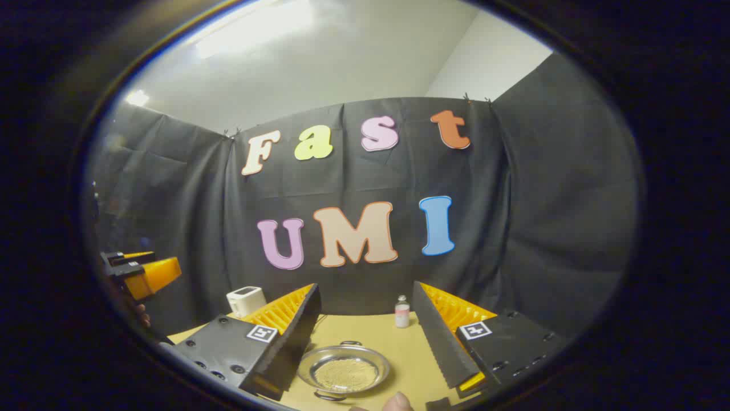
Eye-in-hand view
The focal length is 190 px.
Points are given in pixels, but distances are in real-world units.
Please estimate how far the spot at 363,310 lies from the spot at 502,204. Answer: I get 0.998 m.
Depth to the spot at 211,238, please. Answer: About 0.774 m from the camera.
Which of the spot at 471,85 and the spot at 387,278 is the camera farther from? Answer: the spot at 471,85
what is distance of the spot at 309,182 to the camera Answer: 0.899 m, roughly.
